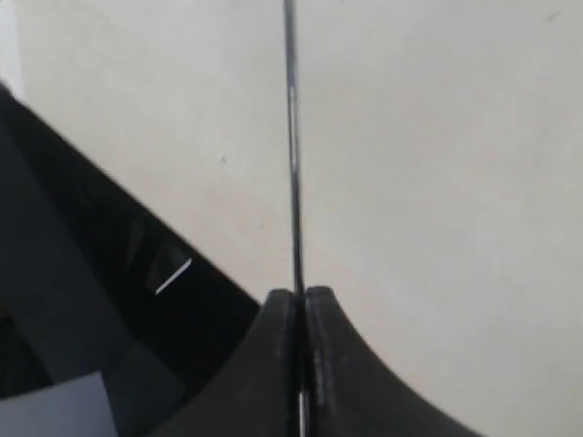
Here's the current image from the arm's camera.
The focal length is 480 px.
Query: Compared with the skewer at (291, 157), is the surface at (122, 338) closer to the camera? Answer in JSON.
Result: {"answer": false}
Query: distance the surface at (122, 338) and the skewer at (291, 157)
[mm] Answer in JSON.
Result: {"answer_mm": 255}
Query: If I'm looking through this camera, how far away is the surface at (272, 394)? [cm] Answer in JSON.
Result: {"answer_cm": 7.4}
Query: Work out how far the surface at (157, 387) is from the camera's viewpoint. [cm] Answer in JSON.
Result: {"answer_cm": 39.9}
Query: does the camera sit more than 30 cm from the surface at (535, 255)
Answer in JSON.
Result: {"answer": false}
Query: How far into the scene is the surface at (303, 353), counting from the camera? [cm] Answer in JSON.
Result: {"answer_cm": 10.9}
